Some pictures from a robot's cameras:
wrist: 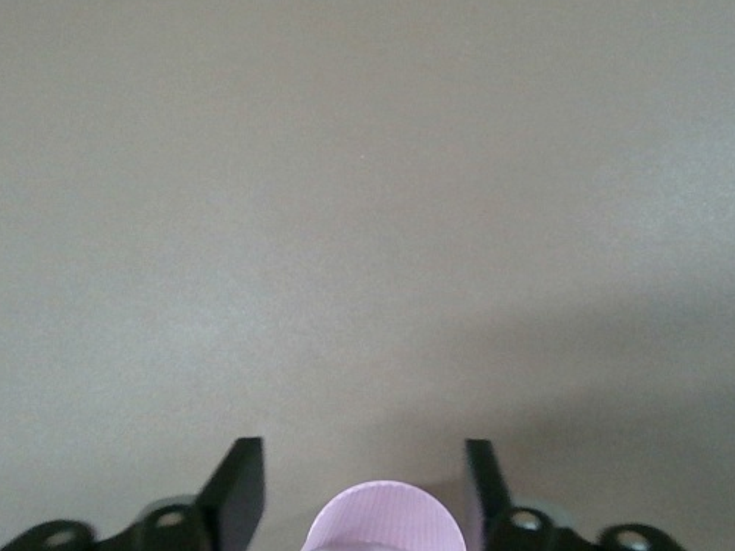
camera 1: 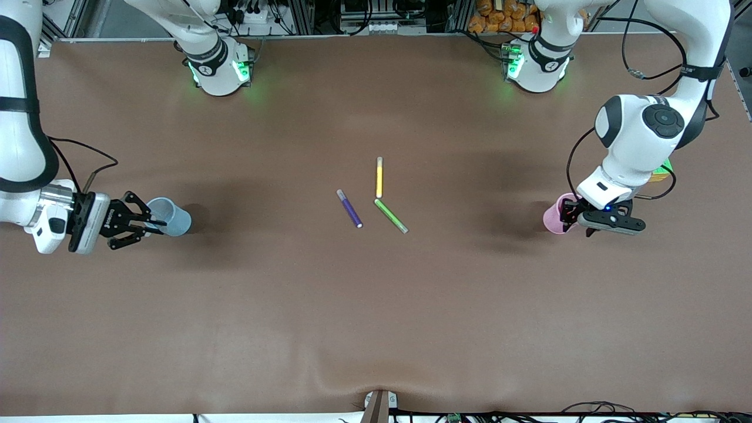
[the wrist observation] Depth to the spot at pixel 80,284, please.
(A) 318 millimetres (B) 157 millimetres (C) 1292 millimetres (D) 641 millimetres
A
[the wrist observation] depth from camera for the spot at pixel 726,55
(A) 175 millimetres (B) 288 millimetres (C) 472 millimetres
B
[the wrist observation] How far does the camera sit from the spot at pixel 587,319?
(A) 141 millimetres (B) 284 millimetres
B
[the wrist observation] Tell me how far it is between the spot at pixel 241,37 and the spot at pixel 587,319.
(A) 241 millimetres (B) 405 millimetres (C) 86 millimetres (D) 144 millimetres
A
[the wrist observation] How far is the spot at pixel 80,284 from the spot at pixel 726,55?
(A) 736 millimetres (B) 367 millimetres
B
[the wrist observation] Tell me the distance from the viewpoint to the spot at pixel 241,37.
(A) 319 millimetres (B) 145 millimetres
A
